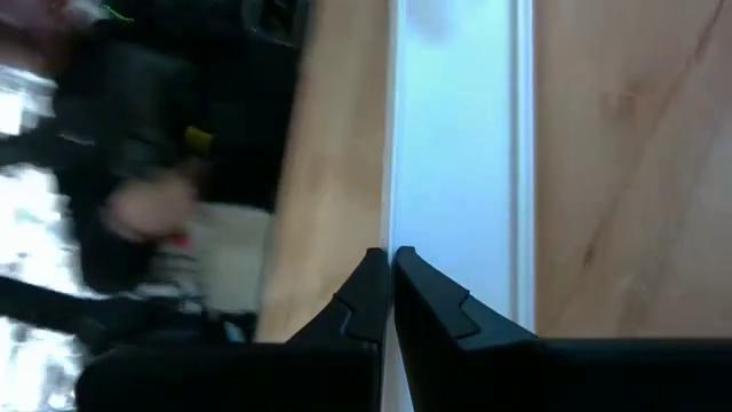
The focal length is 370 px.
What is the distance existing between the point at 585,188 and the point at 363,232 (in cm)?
12.2

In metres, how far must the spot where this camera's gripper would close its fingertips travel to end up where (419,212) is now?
0.023

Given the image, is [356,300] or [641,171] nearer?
[356,300]

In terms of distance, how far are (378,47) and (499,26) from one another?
0.317 ft

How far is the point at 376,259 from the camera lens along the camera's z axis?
0.095 m

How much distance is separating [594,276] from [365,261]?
6.2 centimetres

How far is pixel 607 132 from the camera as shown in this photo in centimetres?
10.0

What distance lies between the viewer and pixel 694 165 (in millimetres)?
83

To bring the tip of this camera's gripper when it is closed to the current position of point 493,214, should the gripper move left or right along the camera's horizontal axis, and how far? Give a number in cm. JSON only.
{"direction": "right", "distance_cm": 3.2}

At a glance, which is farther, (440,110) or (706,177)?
(440,110)

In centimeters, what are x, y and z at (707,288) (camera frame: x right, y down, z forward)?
(7.4, 1.8, 7.9)

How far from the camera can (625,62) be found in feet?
0.323

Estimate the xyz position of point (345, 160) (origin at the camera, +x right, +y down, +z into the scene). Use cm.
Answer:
(-1.2, -2.8, 23.7)

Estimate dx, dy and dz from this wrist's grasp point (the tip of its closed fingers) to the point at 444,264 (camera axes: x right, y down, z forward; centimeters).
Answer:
(1.5, 0.1, 1.2)

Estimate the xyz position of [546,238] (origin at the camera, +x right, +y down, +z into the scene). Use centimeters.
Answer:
(5.5, 1.0, 11.2)

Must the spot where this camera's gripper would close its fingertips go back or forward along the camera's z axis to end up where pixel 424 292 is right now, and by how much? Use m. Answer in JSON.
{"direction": "back", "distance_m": 0.033}

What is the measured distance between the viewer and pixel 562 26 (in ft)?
0.378

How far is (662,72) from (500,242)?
62 mm

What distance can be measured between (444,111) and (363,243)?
95mm

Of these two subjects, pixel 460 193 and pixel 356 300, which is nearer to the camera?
pixel 356 300

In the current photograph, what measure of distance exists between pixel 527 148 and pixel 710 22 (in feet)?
0.172

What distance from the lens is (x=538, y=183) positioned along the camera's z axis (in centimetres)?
11.6

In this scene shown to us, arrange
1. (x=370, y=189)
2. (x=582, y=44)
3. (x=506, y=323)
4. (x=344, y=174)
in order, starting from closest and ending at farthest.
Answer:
(x=506, y=323), (x=582, y=44), (x=370, y=189), (x=344, y=174)

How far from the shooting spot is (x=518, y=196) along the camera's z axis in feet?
0.409

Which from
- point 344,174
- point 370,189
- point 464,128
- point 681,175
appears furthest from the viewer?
point 344,174

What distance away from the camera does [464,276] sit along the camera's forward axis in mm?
121

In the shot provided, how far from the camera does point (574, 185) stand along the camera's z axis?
0.349ft
